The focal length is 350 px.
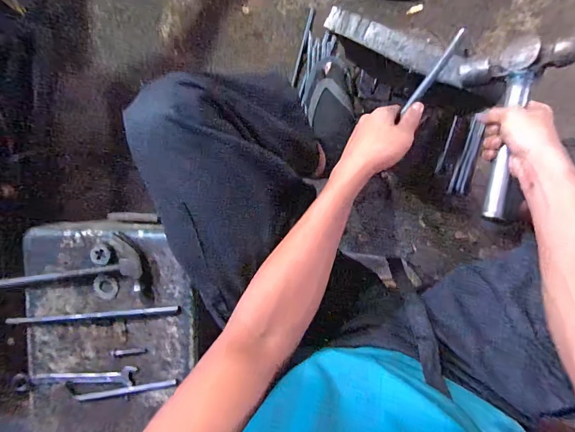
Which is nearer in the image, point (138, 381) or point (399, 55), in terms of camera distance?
point (399, 55)

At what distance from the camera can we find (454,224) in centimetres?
89.6

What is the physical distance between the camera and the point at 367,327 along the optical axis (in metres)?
0.443

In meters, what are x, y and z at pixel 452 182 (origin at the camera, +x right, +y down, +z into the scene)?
(0.416, -0.084, 0.884)

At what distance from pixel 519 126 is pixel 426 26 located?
24.45 inches

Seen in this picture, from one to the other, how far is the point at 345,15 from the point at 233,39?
1.591ft

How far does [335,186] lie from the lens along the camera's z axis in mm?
408

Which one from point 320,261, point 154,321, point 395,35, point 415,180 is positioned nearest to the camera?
point 320,261

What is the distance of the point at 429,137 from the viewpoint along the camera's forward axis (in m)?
0.873

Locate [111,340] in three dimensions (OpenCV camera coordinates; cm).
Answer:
(-31.2, 22.0, 63.4)

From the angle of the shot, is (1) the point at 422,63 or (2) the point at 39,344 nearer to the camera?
(1) the point at 422,63

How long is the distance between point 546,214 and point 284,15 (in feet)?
2.659

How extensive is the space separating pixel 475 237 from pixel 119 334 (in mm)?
830

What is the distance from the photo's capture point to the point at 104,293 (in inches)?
24.61

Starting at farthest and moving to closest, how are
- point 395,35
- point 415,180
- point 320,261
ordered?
1. point 415,180
2. point 395,35
3. point 320,261

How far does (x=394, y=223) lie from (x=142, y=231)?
620 millimetres

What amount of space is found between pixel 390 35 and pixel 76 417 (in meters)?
0.861

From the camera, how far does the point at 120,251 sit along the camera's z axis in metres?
0.606

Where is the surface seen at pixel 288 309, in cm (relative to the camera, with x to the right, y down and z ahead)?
(0.1, 9.9, 37.9)

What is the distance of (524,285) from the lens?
0.426 meters

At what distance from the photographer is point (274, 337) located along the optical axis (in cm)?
36.4

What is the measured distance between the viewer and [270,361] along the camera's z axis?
35.6cm

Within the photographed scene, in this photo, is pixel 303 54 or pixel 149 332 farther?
pixel 303 54
